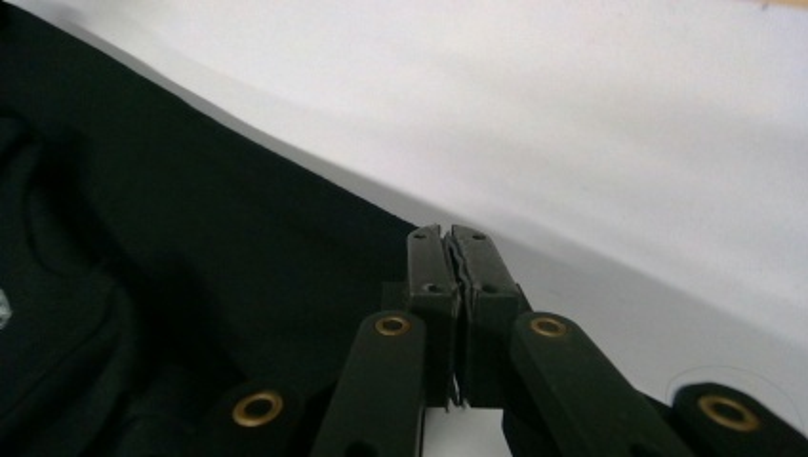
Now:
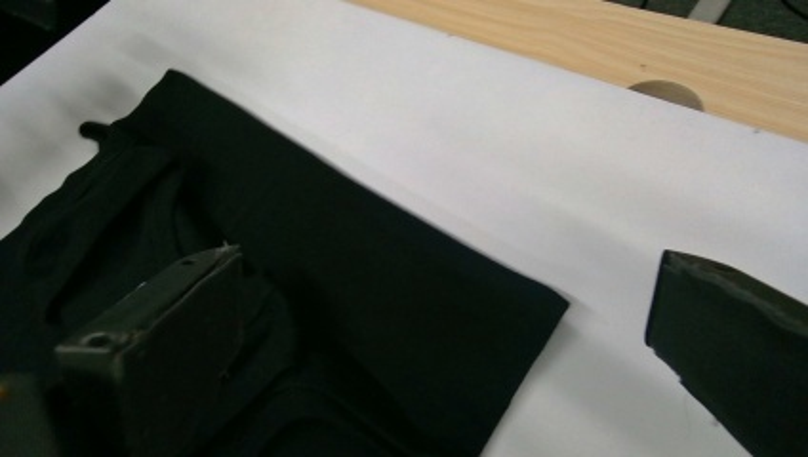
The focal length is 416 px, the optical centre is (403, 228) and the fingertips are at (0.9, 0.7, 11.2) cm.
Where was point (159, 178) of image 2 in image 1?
[10, 157]
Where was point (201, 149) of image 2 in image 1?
[71, 117]
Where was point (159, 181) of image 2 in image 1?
[8, 160]
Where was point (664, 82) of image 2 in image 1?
out of view
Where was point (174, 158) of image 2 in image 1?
[24, 131]
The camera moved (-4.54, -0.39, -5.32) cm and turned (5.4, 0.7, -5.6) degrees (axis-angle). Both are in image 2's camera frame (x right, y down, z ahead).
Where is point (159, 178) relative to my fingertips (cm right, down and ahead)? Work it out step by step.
Same point in image 1: (10, 157)
Lens distortion: small
With the camera's turn undone = (10, 157) rotated by (-5.4, -0.7, 5.6) degrees = (14, 158)
Parallax in x = 14 - 159 = -145 px
Pixels from centre = 14 - 403 = -389 px
Depth = (focal length * move right - pixels from centre * move ahead) / parallax = (416 * (-4.54) - (-389) * (-5.32)) / (-145) = (-1888.64 - 2069.48) / (-145) = -3958.12 / (-145) = 27.3 cm
Right of the camera: about -16.2 cm
Down from the camera: about -3.3 cm
From the fingertips = (right, down, depth) - fingertips = (-16.2, -3.3, 27.3) - (0.9, 0.7, 11.2) = (-17.1, -4.0, 16.1) cm
Would closing now pinch that exact spot? no
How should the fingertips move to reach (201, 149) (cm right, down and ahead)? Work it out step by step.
Same point in image 1: (71, 117)
Lens distortion: small
With the camera's turn undone = (71, 117) rotated by (-5.4, -0.7, 5.6) degrees = (81, 126)
Parallax in x = 81 - 201 = -120 px
Pixels from centre = 81 - 403 = -322 px
Depth = (focal length * move right - pixels from centre * move ahead) / parallax = (416 * (-4.54) - (-322) * (-5.32)) / (-120) = (-1888.64 - 1713.04) / (-120) = -3601.68 / (-120) = 30.0 cm
Right of the camera = (x - centre x) * depth / focal length = (201 - 403) * 30.0 / 416 = -14.6 cm
Down from the camera = (y - centre y) * depth / focal length = (149 - 228) * 30.0 / 416 = -5.7 cm
From the fingertips = (right, down, depth) - fingertips = (-14.6, -5.7, 30.0) - (0.9, 0.7, 11.2) = (-15.5, -6.4, 18.8) cm
Would closing now pinch that exact spot? no
